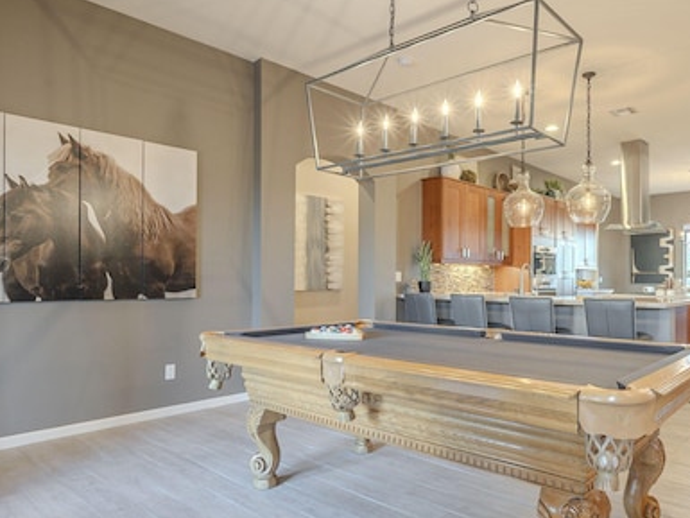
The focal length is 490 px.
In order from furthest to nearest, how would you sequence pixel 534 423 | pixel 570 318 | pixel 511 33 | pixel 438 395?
1. pixel 570 318
2. pixel 511 33
3. pixel 438 395
4. pixel 534 423

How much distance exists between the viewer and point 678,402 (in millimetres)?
1452

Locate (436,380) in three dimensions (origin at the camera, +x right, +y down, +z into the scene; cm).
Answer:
(32, 42, 162)

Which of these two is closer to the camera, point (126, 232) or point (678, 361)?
point (678, 361)

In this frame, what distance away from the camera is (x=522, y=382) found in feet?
4.63

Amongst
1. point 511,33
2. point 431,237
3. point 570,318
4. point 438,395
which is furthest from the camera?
point 431,237

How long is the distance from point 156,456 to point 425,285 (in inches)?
140

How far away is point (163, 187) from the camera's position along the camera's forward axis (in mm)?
4277

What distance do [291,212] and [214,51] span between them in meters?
1.52

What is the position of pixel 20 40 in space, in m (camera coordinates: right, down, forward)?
(-2.09, -1.43, 3.78)

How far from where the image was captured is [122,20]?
4.21 meters

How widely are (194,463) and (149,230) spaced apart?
1909 millimetres

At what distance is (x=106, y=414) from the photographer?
13.0ft

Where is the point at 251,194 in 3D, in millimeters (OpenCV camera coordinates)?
(-811, -582, 4801)

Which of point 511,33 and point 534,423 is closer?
point 534,423

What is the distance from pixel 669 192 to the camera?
9990 mm

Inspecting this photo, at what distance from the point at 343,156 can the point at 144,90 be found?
194 cm

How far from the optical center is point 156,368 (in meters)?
4.21

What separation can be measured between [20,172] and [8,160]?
0.31ft

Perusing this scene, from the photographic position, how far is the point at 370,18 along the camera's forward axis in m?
3.92

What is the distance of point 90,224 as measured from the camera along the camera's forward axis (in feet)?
12.9

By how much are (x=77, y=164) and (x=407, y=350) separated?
2881 mm
